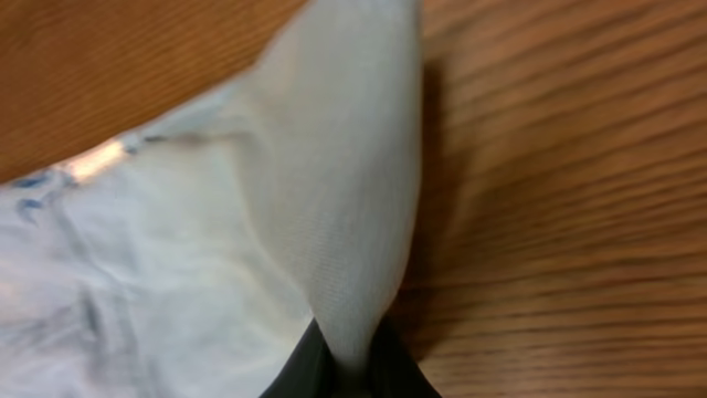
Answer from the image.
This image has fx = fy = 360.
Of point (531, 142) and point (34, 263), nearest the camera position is point (531, 142).
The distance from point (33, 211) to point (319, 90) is 8.3 inches.
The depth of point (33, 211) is 9.0 inches.
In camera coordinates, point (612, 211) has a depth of 5.8 inches.
